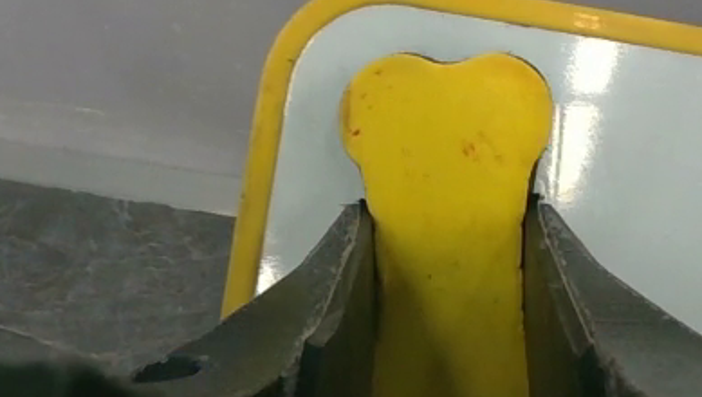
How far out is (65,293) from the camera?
345mm

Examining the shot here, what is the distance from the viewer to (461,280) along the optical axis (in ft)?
0.453

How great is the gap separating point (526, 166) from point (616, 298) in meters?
0.045

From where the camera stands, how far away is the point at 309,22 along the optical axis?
0.153 m

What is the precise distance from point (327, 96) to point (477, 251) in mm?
43

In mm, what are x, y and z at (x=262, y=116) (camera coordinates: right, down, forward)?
(-17, -16, 157)

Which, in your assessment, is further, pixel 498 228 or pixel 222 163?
pixel 222 163

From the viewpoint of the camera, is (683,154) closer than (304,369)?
No

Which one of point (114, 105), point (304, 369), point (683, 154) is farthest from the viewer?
point (114, 105)

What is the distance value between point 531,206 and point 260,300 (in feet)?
0.186

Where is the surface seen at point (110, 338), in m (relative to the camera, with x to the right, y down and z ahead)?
(-0.094, 0.055, 0.334)

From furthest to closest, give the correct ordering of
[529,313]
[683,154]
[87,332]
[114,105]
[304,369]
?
[114,105]
[87,332]
[683,154]
[529,313]
[304,369]

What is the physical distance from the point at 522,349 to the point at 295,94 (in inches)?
2.55

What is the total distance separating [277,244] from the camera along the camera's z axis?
0.159 meters

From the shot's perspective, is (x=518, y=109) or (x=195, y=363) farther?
(x=518, y=109)

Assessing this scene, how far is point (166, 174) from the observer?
0.380m

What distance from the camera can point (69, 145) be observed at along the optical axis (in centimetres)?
38.9

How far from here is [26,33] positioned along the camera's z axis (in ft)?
1.124

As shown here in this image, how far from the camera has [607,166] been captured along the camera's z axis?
15.1 centimetres

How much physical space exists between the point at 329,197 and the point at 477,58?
0.041 meters

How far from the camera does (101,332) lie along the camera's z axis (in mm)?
336

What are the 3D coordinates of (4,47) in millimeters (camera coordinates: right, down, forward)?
(-147, -66, 354)
